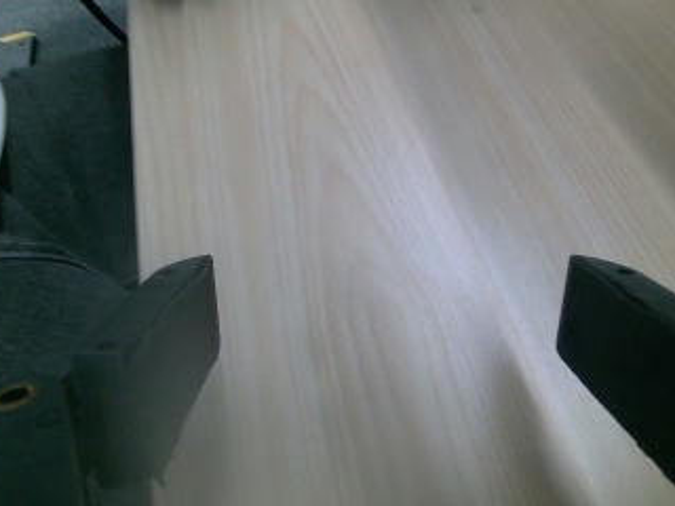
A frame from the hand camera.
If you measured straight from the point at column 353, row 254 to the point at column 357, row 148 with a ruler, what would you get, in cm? About 4.3 centimeters
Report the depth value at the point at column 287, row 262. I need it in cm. About 15.0 centimeters
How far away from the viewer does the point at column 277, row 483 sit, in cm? About 12.2 centimeters
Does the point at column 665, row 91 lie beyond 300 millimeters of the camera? No
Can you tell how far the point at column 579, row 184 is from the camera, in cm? About 14.8 centimeters
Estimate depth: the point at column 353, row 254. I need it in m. About 0.148 meters
